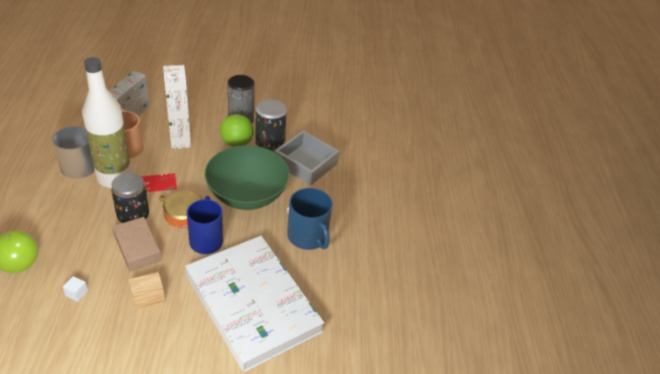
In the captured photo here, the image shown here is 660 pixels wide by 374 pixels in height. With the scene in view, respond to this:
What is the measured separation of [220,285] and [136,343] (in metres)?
0.180

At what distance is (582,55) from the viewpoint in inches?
79.82

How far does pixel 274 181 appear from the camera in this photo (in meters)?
1.420

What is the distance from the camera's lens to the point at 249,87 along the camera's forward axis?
1503 millimetres

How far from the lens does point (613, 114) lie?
1.796m

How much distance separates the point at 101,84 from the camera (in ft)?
4.038

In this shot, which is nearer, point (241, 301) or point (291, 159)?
point (241, 301)

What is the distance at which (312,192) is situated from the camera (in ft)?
4.305

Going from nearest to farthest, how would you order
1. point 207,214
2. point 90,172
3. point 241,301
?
point 241,301
point 207,214
point 90,172

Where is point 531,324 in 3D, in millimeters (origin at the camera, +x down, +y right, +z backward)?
(275, 402, -1224)

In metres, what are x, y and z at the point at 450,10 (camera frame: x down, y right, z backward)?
(-0.619, 0.420, -2.163)

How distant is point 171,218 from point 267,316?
0.318m

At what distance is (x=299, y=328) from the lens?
1129 mm

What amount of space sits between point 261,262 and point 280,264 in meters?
0.038

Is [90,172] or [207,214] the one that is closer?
[207,214]

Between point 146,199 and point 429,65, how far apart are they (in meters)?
0.988

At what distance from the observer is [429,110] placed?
171.6 centimetres

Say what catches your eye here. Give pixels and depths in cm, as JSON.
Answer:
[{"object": "block", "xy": [147, 290], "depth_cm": 114.9}, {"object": "bowl", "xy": [246, 176], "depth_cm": 144.1}, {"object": "card", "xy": [160, 182], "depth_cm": 141.0}, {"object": "can", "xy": [178, 207], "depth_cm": 131.3}]
